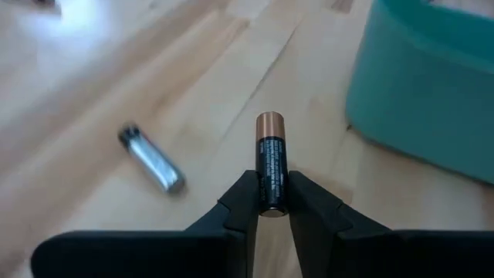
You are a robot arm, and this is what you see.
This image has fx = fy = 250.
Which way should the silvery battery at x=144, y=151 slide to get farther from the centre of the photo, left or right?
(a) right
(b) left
(b) left
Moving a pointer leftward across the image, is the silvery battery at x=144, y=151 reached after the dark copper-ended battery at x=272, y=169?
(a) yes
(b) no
(a) yes
